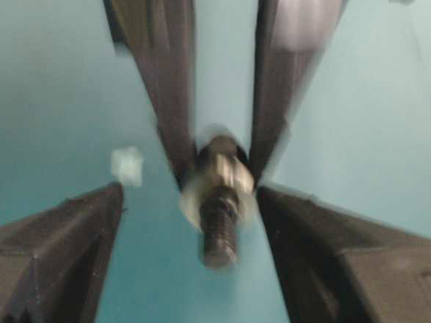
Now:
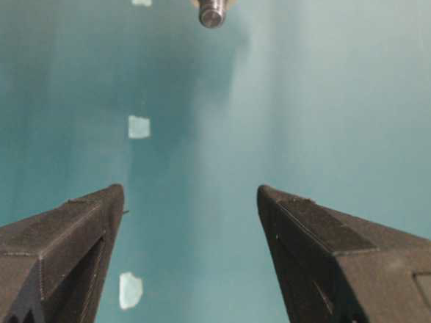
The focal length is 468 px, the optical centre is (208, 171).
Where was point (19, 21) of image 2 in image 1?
out of view
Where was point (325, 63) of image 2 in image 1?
hidden
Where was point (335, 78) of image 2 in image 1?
hidden
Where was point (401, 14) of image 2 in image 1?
out of view
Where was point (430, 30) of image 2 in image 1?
out of view
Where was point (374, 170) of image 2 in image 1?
out of view
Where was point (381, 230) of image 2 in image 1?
on the gripper
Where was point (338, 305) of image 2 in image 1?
on the gripper
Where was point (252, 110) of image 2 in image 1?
[261, 297]
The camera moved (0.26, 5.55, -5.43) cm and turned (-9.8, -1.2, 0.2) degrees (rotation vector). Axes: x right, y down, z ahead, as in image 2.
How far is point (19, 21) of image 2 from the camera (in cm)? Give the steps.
Same point in image 1: out of view, so can't triangulate
Depth by eye ≈ 27.1 cm
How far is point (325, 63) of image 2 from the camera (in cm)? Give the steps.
Same point in image 1: hidden, so can't triangulate
Depth by eye ≈ 28.3 cm
